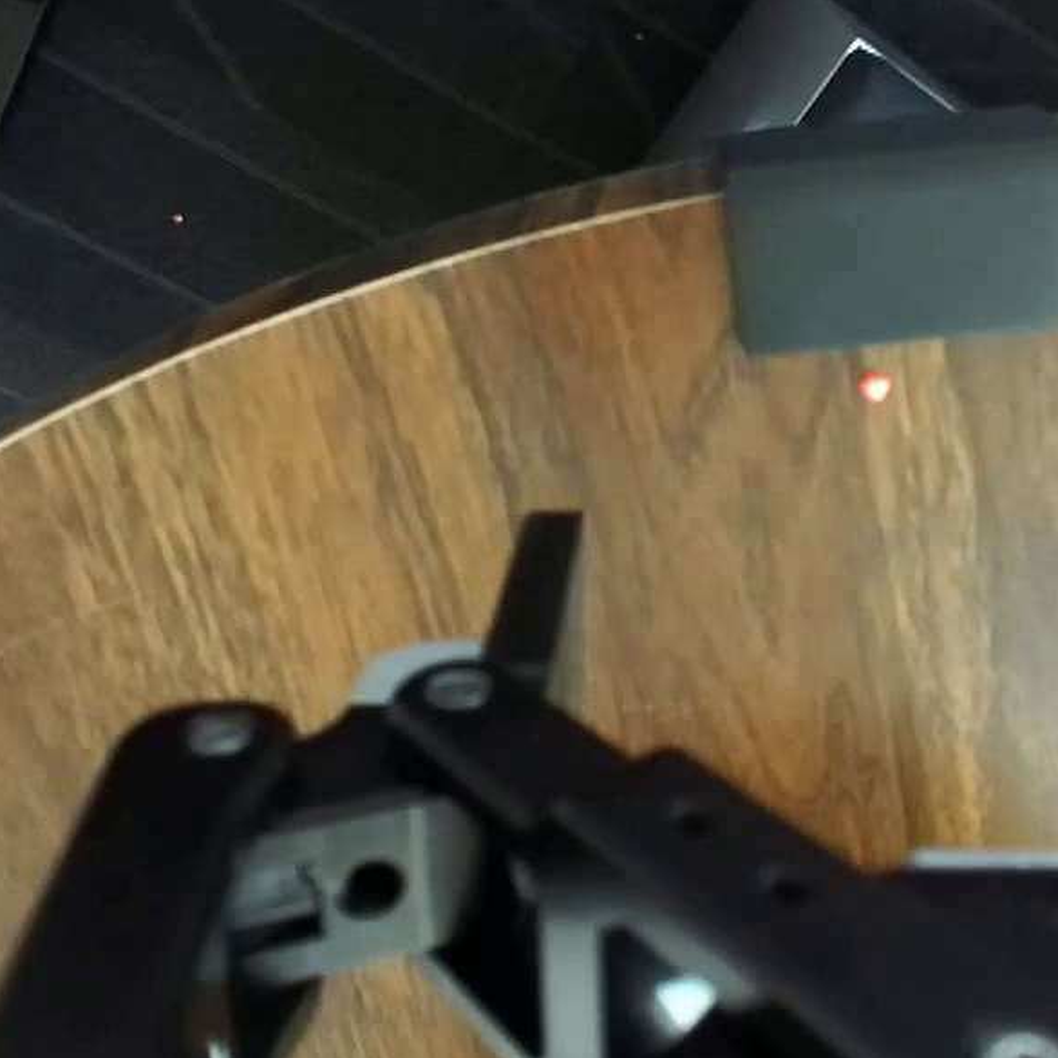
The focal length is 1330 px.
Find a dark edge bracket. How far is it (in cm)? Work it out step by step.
Pixel: (896, 219)
Opposite edges: (894, 121), (914, 339)
Size in pixels = sqrt((914 - 894)^2 + (339 - 121)^2) = 219 px
True size: about 3.2 cm
Depth = focal length * true size / size in pixels = 1330 * 3.2 / 219 = 19.4 cm
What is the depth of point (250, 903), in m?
0.094
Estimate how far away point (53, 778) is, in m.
0.227
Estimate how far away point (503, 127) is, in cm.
121.7
